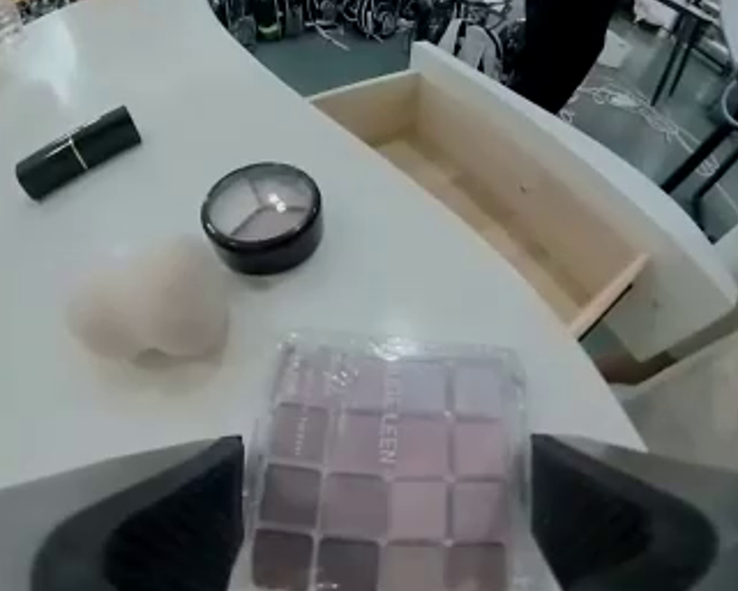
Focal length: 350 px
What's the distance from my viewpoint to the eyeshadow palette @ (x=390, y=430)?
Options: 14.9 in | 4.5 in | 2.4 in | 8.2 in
4.5 in
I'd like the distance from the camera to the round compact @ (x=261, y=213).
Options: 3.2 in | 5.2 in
5.2 in
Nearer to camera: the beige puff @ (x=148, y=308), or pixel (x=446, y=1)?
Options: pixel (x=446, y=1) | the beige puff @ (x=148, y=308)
the beige puff @ (x=148, y=308)
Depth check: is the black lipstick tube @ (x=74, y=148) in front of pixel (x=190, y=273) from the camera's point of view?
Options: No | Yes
No
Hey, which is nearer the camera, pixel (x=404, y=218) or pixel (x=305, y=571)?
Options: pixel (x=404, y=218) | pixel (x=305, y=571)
pixel (x=305, y=571)
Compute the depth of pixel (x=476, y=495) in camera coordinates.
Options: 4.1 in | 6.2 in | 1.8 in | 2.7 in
4.1 in
